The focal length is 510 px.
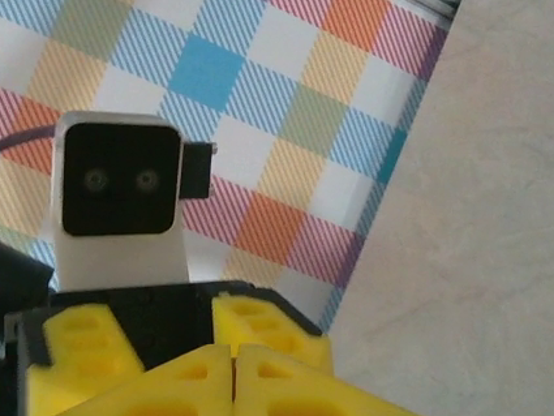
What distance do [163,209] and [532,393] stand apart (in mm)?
363

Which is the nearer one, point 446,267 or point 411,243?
point 446,267

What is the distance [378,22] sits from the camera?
78.6 cm

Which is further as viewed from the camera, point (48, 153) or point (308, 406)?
point (48, 153)

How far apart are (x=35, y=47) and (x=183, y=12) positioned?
0.209 metres

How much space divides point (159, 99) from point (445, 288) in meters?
0.440

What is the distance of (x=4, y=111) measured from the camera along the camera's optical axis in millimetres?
650

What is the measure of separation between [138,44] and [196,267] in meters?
0.329

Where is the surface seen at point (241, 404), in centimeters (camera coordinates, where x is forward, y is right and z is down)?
(7.0, -0.5, 2.6)

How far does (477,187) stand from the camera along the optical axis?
56.7 cm

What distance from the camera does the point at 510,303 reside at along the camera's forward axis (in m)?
0.471

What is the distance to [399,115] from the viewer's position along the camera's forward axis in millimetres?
812

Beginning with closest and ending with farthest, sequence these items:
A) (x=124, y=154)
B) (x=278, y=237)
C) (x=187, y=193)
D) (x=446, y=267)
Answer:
(x=124, y=154) → (x=187, y=193) → (x=446, y=267) → (x=278, y=237)

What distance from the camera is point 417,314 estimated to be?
0.579 m

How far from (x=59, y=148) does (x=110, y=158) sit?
17 mm

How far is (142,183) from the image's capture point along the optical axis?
178mm

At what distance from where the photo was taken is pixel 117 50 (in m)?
0.682

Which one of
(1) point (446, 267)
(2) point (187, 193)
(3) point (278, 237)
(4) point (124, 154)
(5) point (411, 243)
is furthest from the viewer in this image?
(3) point (278, 237)

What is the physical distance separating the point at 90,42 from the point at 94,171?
1.904 ft

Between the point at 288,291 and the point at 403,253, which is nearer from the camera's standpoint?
the point at 403,253

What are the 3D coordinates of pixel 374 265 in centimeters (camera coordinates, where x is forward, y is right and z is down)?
(69.7, 12.7, 7.5)

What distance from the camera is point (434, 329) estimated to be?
0.546 m

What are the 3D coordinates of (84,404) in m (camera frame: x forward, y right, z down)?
(0.068, -0.026, 0.027)
